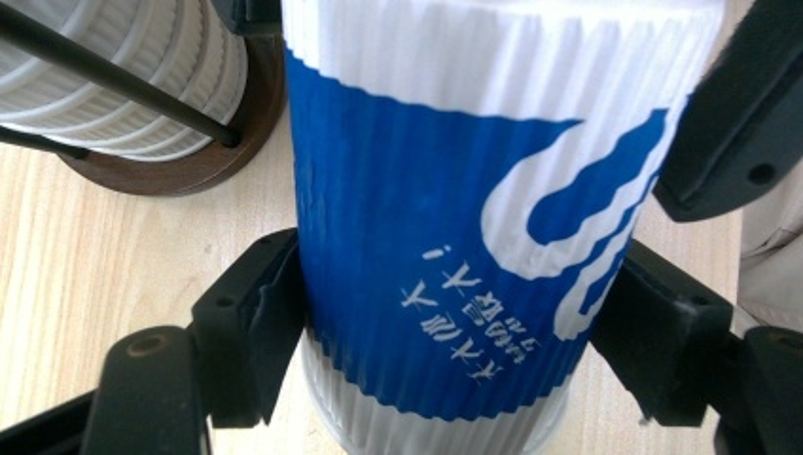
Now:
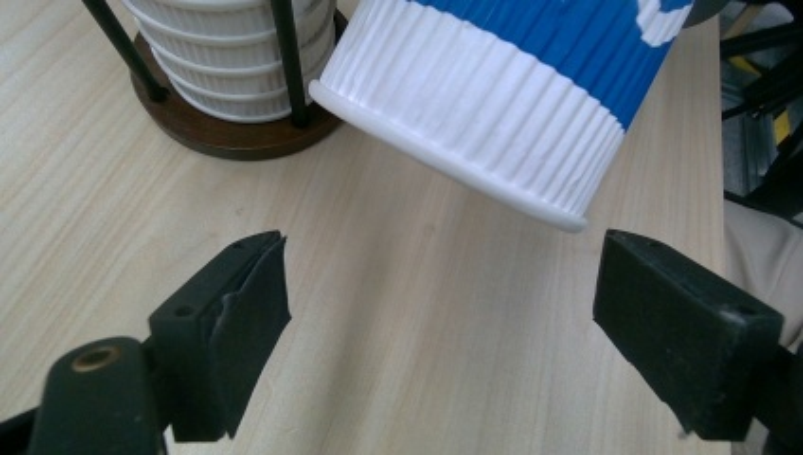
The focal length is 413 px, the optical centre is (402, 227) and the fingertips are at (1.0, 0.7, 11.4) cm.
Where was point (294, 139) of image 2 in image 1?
[231, 161]
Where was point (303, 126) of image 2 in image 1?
[235, 144]
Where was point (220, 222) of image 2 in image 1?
[194, 265]
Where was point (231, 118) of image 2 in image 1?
[161, 159]
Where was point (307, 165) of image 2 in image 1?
[256, 180]
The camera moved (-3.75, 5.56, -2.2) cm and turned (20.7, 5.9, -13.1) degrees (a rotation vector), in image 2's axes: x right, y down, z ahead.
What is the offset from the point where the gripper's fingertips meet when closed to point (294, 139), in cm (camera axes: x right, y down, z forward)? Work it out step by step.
In image 1: (231, 161)
Lens distortion: small
Without the rotation = (231, 161) rotated by (-20.7, -5.9, 13.1) degrees = (184, 267)
Shift in y = 267 - 139 = 128 px
Pixels from centre = 267 - 227 = 40 px
Depth = (focal length * move down - pixels from centre * move ahead) / shift = (413 * 5.56 - 40 * (-2.2)) / 128 = (2296.28 - (-88)) / 128 = 2384.28 / 128 = 18.6 cm
Right of the camera = (x - centre x) * depth / focal length = (294 - 402) * 18.6 / 413 = -4.9 cm
Down from the camera = (y - centre y) * depth / focal length = (139 - 227) * 18.6 / 413 = -4.0 cm
Offset = (right, down, depth) - fingertips = (-4.9, -4.0, 18.6) - (1.0, 0.7, 11.4) = (-5.9, -4.7, 7.2) cm
Between the fingers? no
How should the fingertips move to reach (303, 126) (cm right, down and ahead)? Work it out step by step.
In image 1: (235, 144)
Lens distortion: small
Without the rotation = (235, 144) rotated by (-20.7, -5.9, 13.1) degrees = (195, 252)
Shift in y = 252 - 126 = 126 px
Pixels from centre = 252 - 227 = 25 px
Depth = (focal length * move down - pixels from centre * move ahead) / shift = (413 * 5.56 - 25 * (-2.2)) / 126 = (2296.28 - (-55)) / 126 = 2351.28 / 126 = 18.7 cm
Right of the camera = (x - centre x) * depth / focal length = (303 - 402) * 18.7 / 413 = -4.5 cm
Down from the camera = (y - centre y) * depth / focal length = (126 - 227) * 18.7 / 413 = -4.6 cm
Offset = (right, down, depth) - fingertips = (-4.5, -4.6, 18.7) - (1.0, 0.7, 11.4) = (-5.5, -5.3, 7.3) cm
Between the fingers? no
